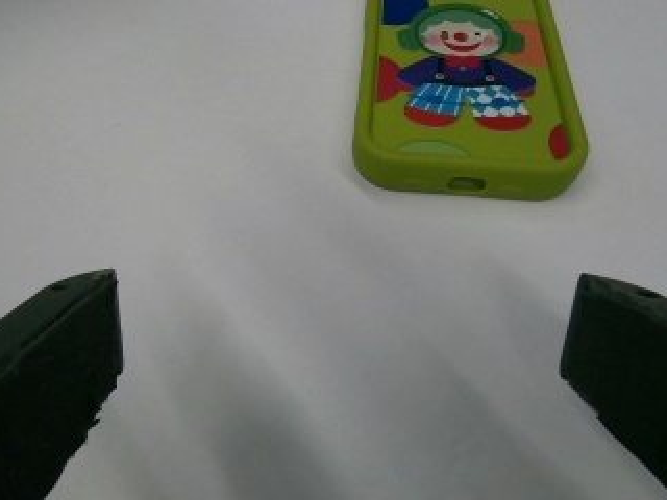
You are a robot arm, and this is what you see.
[request] How far is pixel x=388, y=236 from me, looking through this camera?
(1) 0.399 m (2) 0.242 m (3) 0.090 m (4) 0.147 m
[reply] 4
[request] Pixel x=215, y=230 from the green phone case at x=467, y=94, distance?
(1) 0.197 m (2) 0.102 m (3) 0.382 m (4) 0.053 m
[reply] 2
[request] whether pixel x=215, y=230 is farther from the viewer than pixel x=244, y=115
(1) Yes (2) No
[reply] 2
